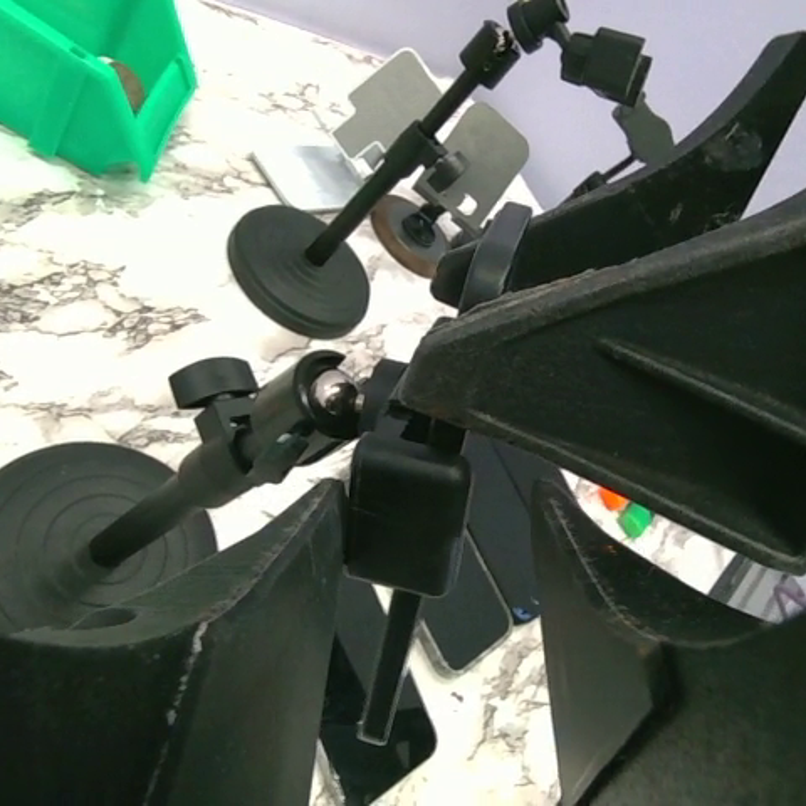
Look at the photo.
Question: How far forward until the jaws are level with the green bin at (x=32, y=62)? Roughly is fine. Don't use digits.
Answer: Two hundred eighty-eight millimetres

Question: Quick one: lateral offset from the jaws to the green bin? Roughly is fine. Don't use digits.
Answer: Left: two hundred twenty-eight millimetres

